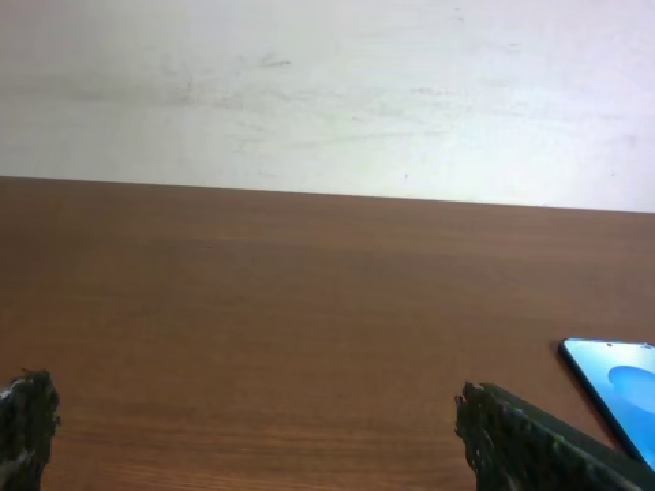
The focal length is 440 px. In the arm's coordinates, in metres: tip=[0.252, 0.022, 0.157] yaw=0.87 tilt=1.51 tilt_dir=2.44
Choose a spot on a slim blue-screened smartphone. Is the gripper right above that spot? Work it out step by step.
Slim blue-screened smartphone: at (644, 394)
Where the gripper would land: below the image
Gap right in the image ≈ 0.268 m
Gap up in the image ≈ 0.152 m
Image right, in the arm's axes = (cos(yaw), sin(yaw)) = (cos(0.87), sin(0.87)) = (0.645, 0.764)
Image up, in the arm's axes = (-sin(yaw), cos(yaw)) = (-0.764, 0.645)
Move = gap right × image right + gap up × image up = 0.268 × (0.645, 0.764) + 0.152 × (-0.764, 0.645) = (0.057, 0.303) m
Target = tip + move = (0.252, 0.022) + (0.057, 0.303) = (0.309, 0.325) m
Distance to move = √(0.057² + 0.303²) = 0.308 m
Lined up (within 0.02 m)? 0.308 ≥ 0.02, so no
